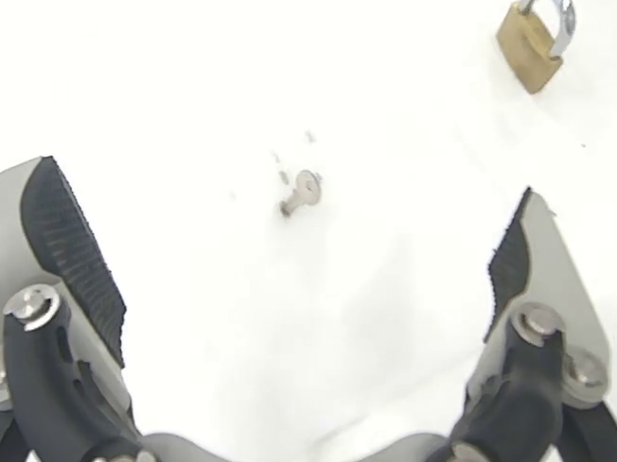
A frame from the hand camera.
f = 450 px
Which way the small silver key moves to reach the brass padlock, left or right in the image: right.
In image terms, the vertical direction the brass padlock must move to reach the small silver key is down.
